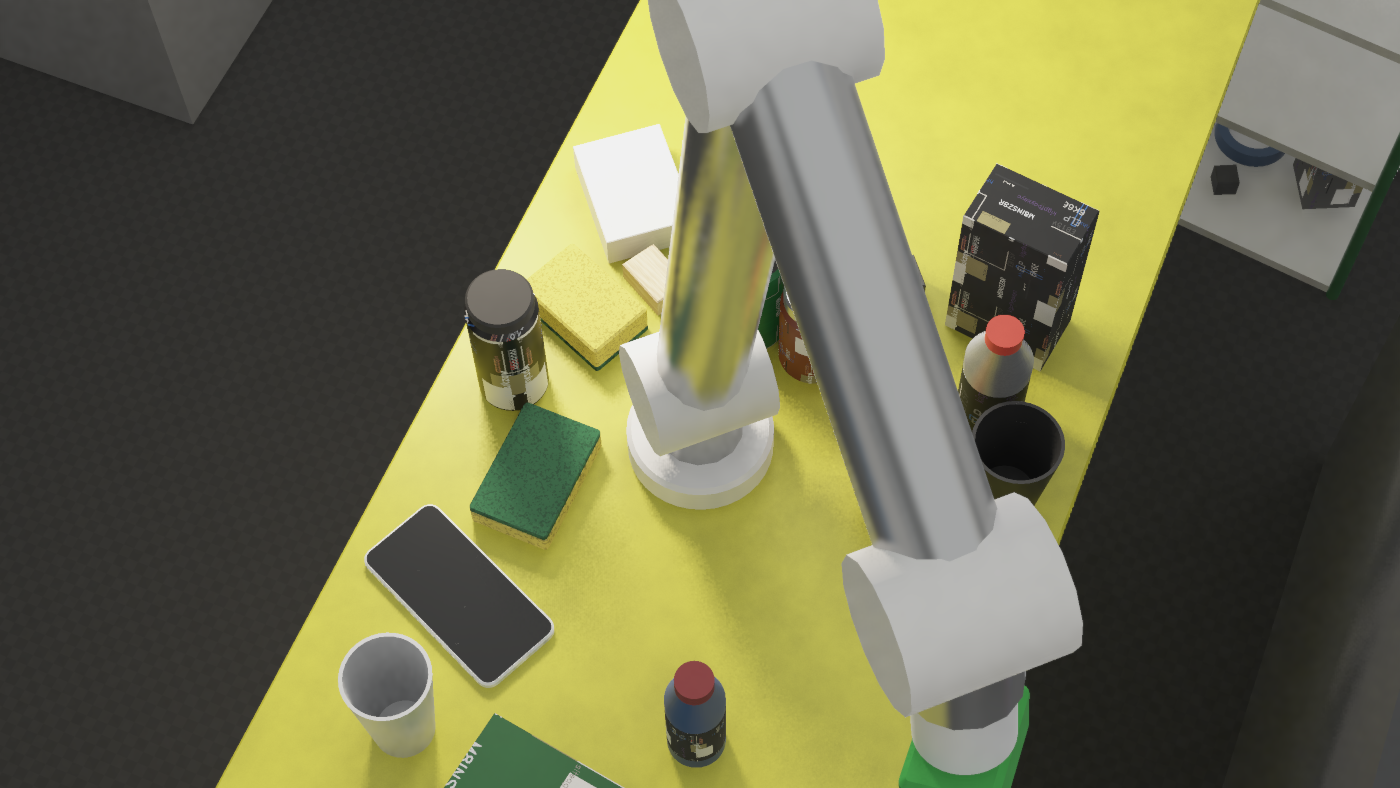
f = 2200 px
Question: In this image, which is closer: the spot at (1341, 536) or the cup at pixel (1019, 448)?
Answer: cup at pixel (1019, 448)

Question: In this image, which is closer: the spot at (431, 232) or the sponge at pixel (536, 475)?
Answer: sponge at pixel (536, 475)

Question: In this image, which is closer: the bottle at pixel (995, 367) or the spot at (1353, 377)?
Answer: bottle at pixel (995, 367)

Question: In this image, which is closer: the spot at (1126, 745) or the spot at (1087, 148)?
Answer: spot at (1087, 148)

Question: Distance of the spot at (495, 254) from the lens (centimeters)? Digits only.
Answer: 299

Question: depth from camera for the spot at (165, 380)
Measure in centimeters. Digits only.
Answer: 291

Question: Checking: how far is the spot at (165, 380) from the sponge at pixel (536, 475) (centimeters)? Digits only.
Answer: 124

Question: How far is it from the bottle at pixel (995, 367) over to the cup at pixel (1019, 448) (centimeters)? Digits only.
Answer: 10

